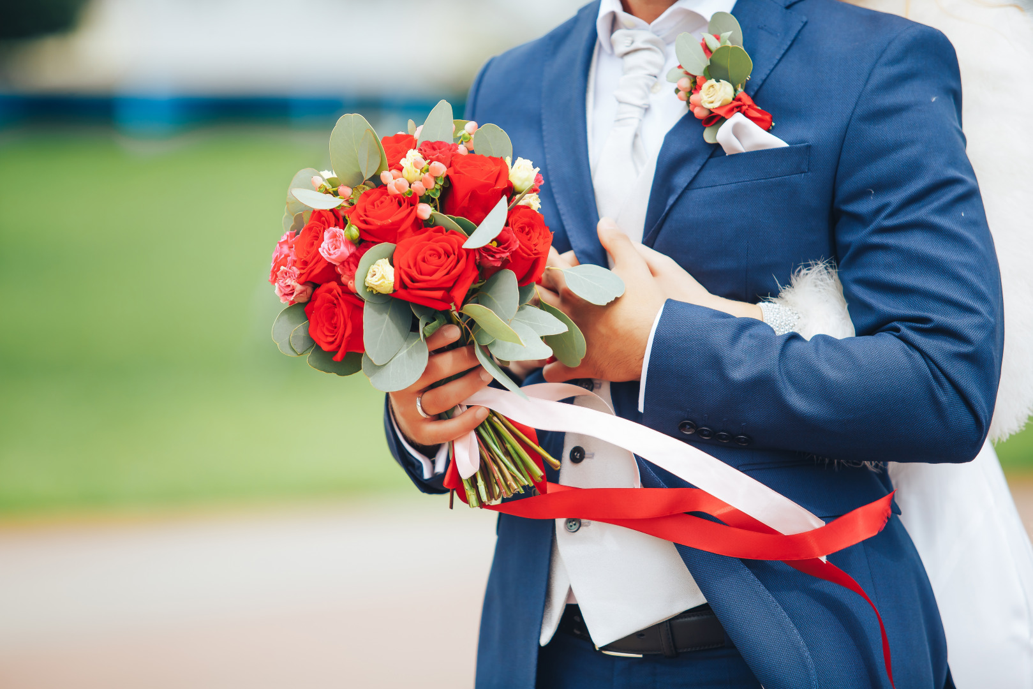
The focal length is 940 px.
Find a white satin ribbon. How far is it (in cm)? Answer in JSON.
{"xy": [639, 445], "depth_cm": 84.0}
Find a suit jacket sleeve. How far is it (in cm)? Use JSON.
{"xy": [882, 288], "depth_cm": 81.7}
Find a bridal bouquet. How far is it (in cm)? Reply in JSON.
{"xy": [427, 271], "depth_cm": 73.4}
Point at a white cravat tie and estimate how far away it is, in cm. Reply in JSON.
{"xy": [627, 118], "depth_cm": 94.5}
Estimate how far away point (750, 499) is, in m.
0.834
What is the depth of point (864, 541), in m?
0.876
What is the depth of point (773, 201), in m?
0.862
